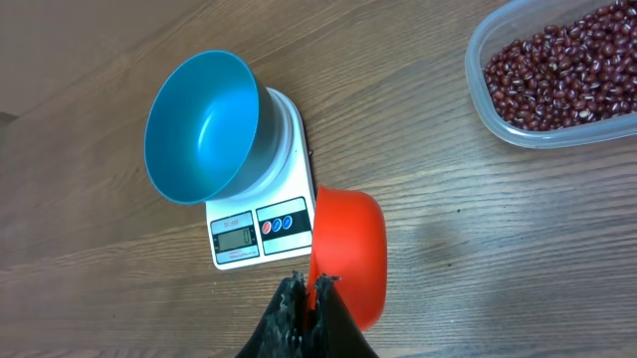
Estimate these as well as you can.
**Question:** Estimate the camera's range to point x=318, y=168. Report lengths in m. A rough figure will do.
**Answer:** 0.38 metres

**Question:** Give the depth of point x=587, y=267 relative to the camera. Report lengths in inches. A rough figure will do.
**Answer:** 10 inches

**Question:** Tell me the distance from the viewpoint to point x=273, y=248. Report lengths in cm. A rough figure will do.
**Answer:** 37 centimetres

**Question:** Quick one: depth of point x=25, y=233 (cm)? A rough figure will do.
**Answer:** 69 centimetres

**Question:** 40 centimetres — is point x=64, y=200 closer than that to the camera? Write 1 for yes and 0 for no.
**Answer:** 0

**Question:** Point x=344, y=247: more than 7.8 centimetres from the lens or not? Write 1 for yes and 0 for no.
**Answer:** 1

